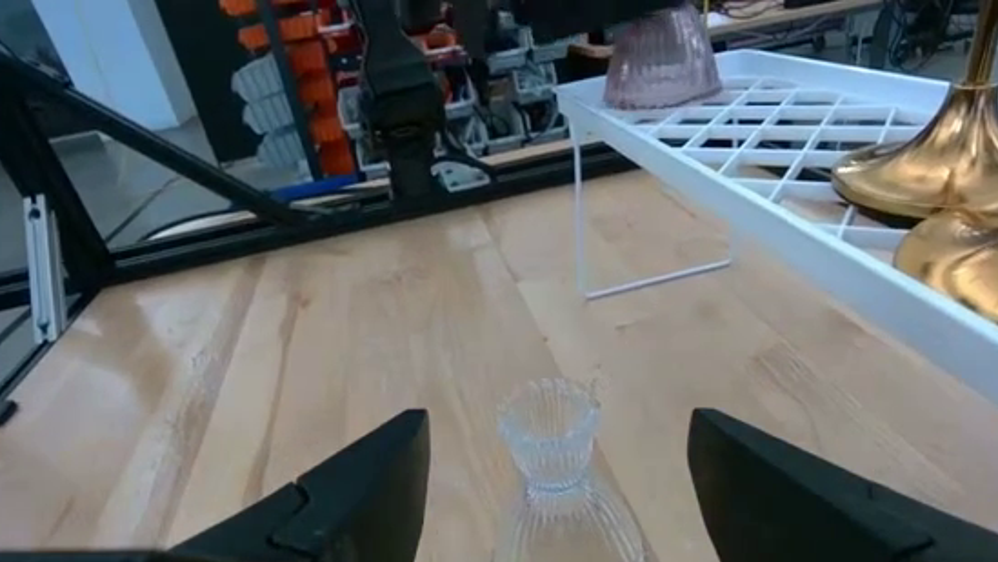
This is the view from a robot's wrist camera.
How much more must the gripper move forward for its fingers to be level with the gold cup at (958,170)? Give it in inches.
approximately 3.3 in
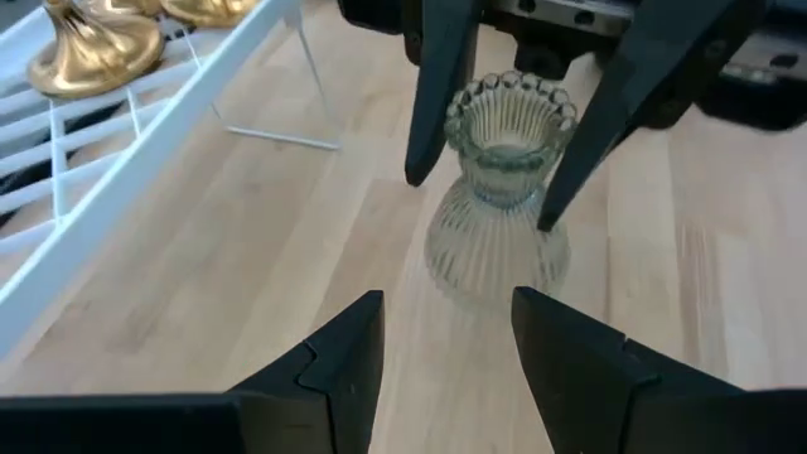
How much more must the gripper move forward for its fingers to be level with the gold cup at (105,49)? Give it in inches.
approximately 4.6 in
